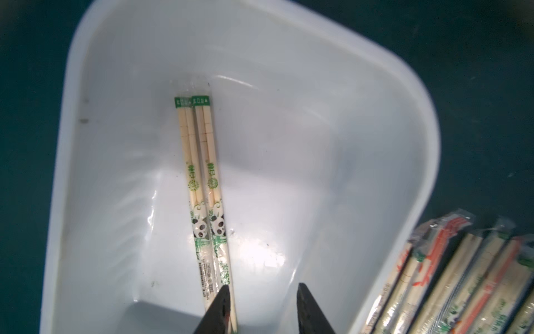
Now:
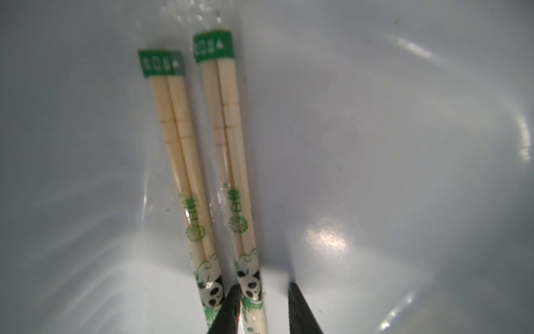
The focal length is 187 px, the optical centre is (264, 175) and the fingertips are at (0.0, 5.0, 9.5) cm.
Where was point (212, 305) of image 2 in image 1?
[200, 237]
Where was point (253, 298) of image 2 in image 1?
[222, 234]
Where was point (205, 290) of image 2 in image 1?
[196, 224]
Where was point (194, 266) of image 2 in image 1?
[191, 205]
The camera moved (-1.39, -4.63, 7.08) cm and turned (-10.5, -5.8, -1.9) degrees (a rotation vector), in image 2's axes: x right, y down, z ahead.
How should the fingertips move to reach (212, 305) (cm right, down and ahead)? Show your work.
Match in image 1: (200, 237)
Lens distortion: small
With the camera's turn undone = (200, 237) rotated by (10.5, 5.8, 1.9) degrees = (221, 198)
Parallax in y = 198 - 305 = -107 px
Pixels from centre = 198 - 175 = 23 px
Depth = (focal length * move down - pixels from centre * move ahead) / parallax = (187 * (-4.63) - 23 * 7.08) / (-107) = (-865.81 - 162.84) / (-107) = -1028.65 / (-107) = 9.6 cm
Right of the camera ~ -2.7 cm
Down from the camera ~ 6.3 cm
Offset = (right, down, depth) - fingertips = (-2.7, 6.3, 9.6) - (0.0, 5.0, 9.5) = (-2.7, 1.3, 0.1) cm
Would the fingertips close on that exact spot? maybe
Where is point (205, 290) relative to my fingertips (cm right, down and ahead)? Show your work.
Match in image 1: (196, 224)
Lens distortion: small
With the camera's turn undone = (196, 224) rotated by (10.5, 5.8, 1.9) degrees = (217, 186)
Parallax in y = 186 - 290 = -104 px
Pixels from centre = 186 - 175 = 11 px
Depth = (focal length * move down - pixels from centre * move ahead) / parallax = (187 * (-4.63) - 11 * 7.08) / (-104) = (-865.81 - 77.88) / (-104) = -943.69 / (-104) = 9.1 cm
Right of the camera ~ -2.8 cm
Down from the camera ~ 5.2 cm
Offset = (right, down, depth) - fingertips = (-2.8, 5.2, 9.1) - (0.0, 5.0, 9.5) = (-2.8, 0.2, -0.4) cm
Would the fingertips close on that exact spot? maybe
